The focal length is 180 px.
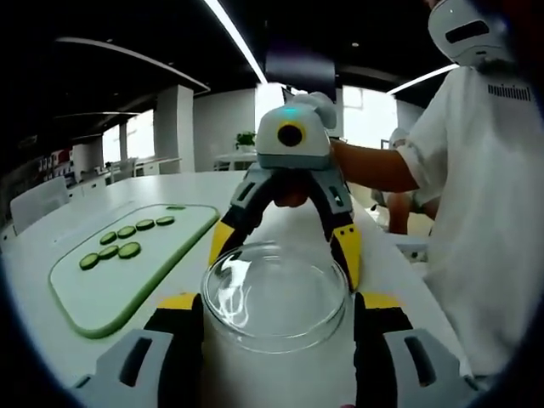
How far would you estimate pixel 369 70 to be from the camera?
2902 mm

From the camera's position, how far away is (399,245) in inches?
13.81

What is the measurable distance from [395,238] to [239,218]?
1.303ft

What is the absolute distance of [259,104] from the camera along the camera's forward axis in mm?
4256

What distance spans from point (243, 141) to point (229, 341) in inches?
110.74

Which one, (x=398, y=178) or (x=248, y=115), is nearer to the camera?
(x=398, y=178)

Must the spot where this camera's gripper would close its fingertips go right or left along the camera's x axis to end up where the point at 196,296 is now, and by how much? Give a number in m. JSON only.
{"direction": "left", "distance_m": 0.048}

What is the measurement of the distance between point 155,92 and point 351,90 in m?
5.196

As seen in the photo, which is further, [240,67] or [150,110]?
[150,110]

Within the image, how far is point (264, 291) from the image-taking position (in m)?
0.131

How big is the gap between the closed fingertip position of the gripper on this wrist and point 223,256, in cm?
5.2

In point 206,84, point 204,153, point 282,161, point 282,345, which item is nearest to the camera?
point 282,345

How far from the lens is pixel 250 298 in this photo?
123 mm

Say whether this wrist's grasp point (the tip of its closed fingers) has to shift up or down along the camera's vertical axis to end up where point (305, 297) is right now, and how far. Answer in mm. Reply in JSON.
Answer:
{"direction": "down", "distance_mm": 19}

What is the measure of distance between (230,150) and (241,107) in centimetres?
124.9

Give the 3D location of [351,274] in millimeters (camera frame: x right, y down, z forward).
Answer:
(59, 54, 127)

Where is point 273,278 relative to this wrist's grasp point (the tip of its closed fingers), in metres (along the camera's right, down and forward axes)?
(-0.001, 0.011, 0.022)

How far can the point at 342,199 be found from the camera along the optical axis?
165 mm

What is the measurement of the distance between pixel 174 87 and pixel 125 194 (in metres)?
4.339

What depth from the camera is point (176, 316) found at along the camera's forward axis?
69 millimetres

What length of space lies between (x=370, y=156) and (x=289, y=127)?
0.168 metres

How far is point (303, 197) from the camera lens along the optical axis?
22.4 cm

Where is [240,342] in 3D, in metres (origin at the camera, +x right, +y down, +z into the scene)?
(-0.023, 0.084, 0.087)

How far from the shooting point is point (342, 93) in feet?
12.843

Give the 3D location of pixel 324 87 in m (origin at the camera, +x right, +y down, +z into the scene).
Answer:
(0.281, -0.717, 0.881)

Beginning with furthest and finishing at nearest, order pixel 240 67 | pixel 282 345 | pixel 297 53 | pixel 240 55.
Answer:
pixel 240 67
pixel 240 55
pixel 297 53
pixel 282 345

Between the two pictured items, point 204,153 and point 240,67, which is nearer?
point 240,67
